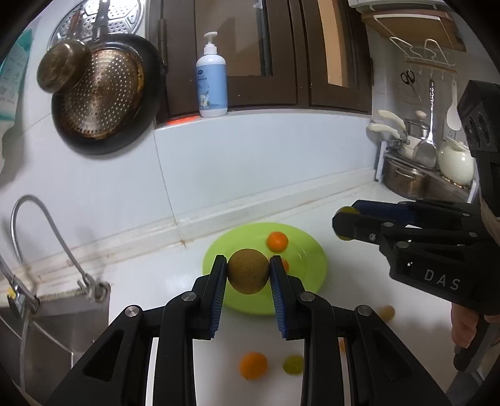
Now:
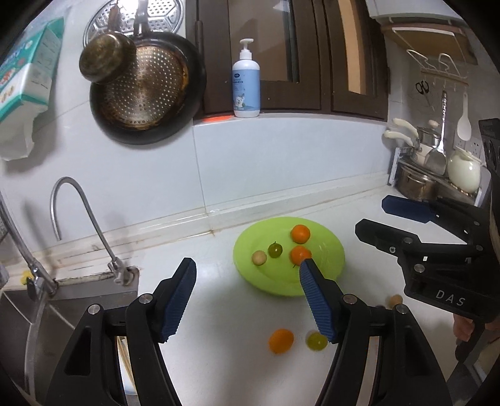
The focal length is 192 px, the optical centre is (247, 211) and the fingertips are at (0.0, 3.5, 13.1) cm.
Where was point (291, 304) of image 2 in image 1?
[266, 323]
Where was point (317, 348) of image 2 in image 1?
[295, 372]
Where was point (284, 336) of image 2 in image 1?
[257, 361]
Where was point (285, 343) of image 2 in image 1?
[258, 368]
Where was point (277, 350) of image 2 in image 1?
[250, 376]
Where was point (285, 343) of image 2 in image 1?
[257, 369]
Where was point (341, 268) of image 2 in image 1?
[324, 277]
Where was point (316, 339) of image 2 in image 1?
[293, 364]
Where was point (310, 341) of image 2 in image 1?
[287, 366]
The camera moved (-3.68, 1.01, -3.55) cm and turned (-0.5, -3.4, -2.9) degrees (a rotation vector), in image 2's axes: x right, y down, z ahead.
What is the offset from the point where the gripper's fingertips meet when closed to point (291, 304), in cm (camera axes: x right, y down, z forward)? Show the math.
Same point in image 1: (266, 323)
Lens distortion: too large to triangulate
Depth by eye ≈ 27.8 cm
Right of the camera ≈ 7.1 cm
Down from the camera ≈ 15.0 cm
Offset = (right, down, depth) - fingertips = (7.1, 15.0, 27.8) - (0.0, 3.5, 13.1) = (7.1, 11.5, 14.7) cm
Would the fingertips close on that exact spot? no
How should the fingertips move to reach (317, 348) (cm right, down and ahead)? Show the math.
Same point in image 1: (295, 372)
Lens distortion: too large to triangulate
Depth by eye ≈ 19.6 cm
Right of the camera ≈ 9.3 cm
Down from the camera ≈ 18.2 cm
Offset = (right, down, depth) - fingertips = (9.3, 18.2, 19.6) - (0.0, 3.5, 13.1) = (9.3, 14.7, 6.5) cm
Would the fingertips close on that exact spot? no
